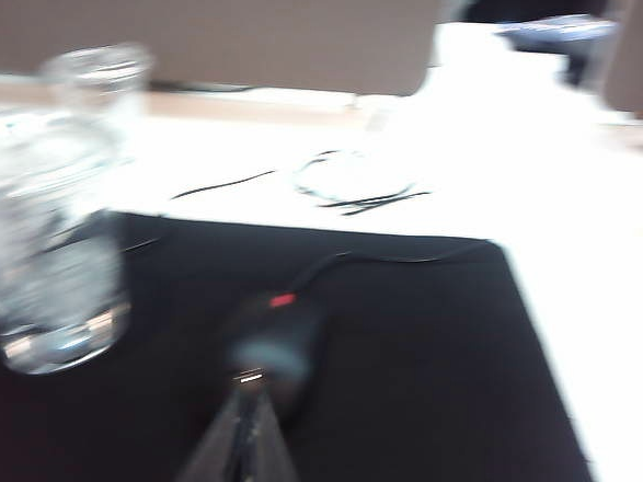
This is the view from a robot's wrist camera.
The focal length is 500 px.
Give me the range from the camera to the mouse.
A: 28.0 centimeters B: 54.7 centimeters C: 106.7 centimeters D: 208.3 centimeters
A

